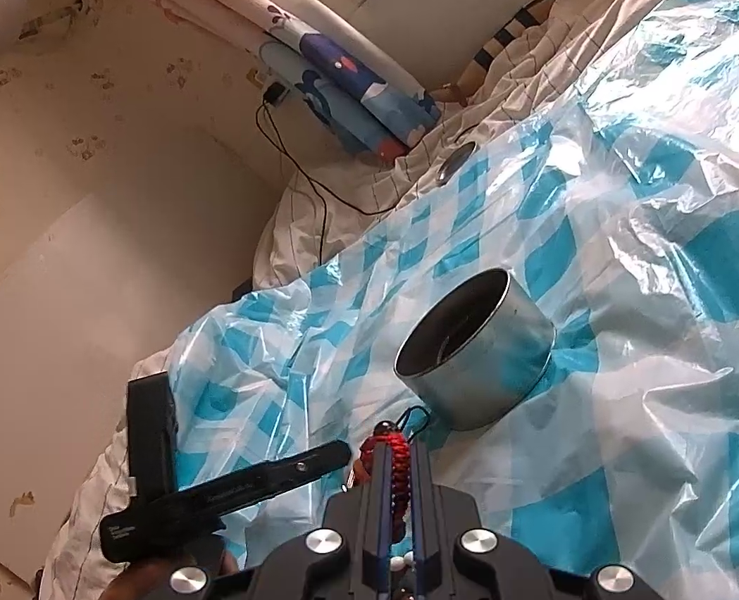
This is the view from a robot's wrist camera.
What's the distance to pixel column 108, row 81 from the camera position? I need it in centimetres.
It's roughly 118.4 cm from the lens.

Find the distance between pixel column 114, row 370 and the camera. I need it in centimetres.
Roughly 85.3 cm.

How much distance lies between pixel column 643, row 451 and pixel column 487, row 69, point to point? I need it in centimetres.
They're about 99.2 cm apart.

Out of pixel column 487, row 69 and pixel column 514, row 107, which one is the farther away?
That's pixel column 487, row 69.

Determine whether pixel column 643, row 451 or pixel column 732, row 197 is closer to the camera.
Pixel column 643, row 451, it seems.

